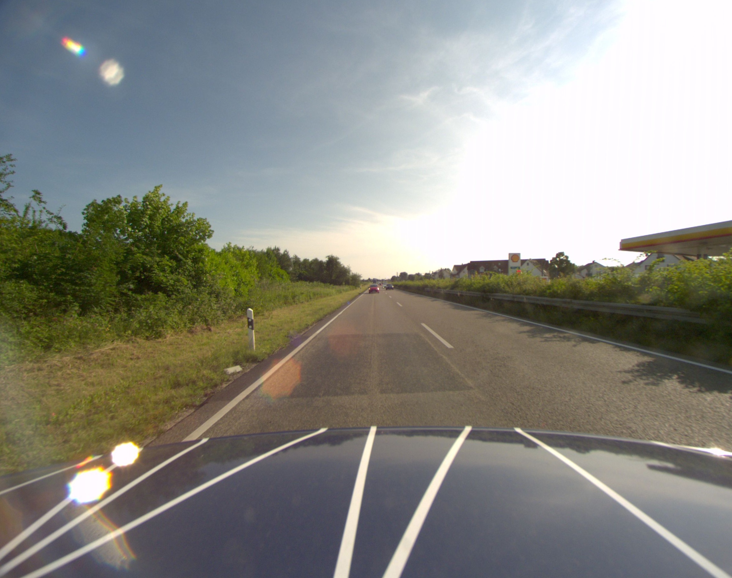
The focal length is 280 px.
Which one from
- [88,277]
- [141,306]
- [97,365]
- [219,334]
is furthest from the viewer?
[219,334]

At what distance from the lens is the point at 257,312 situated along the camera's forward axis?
16.7m

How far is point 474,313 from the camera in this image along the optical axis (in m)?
13.5

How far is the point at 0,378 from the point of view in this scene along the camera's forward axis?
5.35 m

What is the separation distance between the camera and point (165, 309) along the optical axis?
10.9 meters

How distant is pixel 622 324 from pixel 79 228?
17.2 meters

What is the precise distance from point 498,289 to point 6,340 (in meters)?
17.7

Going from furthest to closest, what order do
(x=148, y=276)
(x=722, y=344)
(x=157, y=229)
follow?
(x=157, y=229), (x=148, y=276), (x=722, y=344)

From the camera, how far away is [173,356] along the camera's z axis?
734cm

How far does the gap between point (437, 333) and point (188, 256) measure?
39.6ft

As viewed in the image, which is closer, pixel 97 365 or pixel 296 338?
pixel 97 365

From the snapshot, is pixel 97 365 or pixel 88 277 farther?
pixel 88 277

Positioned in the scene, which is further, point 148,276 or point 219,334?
point 148,276

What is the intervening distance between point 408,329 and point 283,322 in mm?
6054

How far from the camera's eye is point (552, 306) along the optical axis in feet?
33.2

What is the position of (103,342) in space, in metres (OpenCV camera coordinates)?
(-6.83, 1.41, 7.55)

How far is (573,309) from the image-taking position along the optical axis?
9.00 metres

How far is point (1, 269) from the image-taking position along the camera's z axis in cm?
580

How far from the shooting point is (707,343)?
535cm

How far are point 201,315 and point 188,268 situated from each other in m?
3.01

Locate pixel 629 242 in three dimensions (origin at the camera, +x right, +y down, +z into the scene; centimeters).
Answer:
(2514, -443, 2582)

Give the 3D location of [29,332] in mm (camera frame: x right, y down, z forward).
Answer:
(-7359, 946, 6381)

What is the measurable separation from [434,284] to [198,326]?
2499 centimetres
